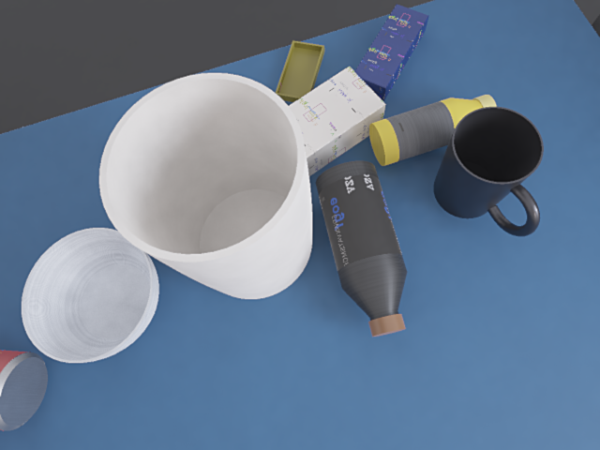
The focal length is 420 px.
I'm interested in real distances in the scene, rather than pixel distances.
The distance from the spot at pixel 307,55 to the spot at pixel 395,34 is 4.1 in.
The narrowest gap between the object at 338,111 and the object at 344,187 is 0.9 in.
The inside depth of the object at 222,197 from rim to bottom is 7.0 in.
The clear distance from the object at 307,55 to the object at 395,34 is 1.7 in.
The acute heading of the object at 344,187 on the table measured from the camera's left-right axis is 78°.
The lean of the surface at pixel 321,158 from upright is 0°.
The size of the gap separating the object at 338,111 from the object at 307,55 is 0.5 in.
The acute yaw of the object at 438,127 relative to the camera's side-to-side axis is 17°.
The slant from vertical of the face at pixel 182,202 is 2°.
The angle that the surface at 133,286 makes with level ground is 0°.
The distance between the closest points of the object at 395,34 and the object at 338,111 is 0.2 in.
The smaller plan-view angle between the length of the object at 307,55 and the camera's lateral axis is 75°.
